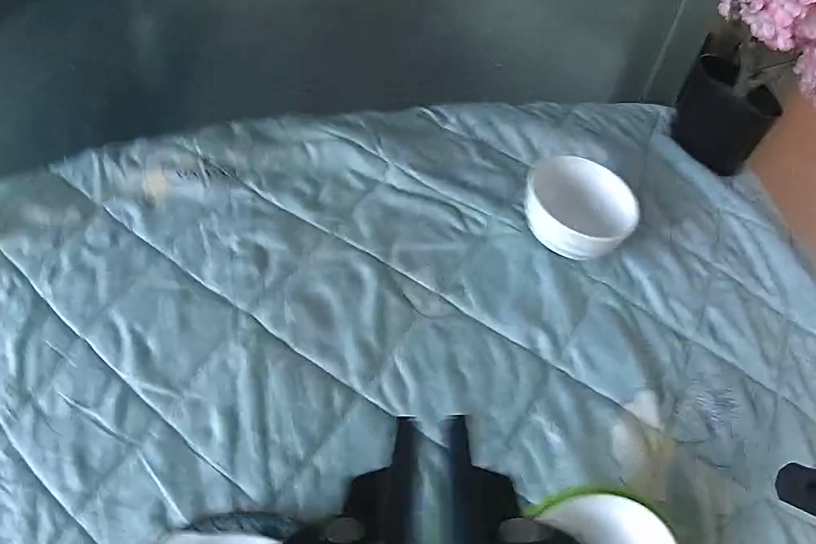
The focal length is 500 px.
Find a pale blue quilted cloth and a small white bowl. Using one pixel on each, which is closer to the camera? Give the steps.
Pale blue quilted cloth: pixel (177, 330), depth ≈ 35.5 cm
Small white bowl: pixel (582, 209), depth ≈ 44.9 cm
Comparison: 35.5 < 44.9
Closer to the camera: pale blue quilted cloth
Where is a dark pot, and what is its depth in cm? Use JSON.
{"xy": [718, 123], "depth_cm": 51.1}
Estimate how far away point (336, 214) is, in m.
0.434
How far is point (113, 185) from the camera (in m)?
0.422
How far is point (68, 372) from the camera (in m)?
0.321
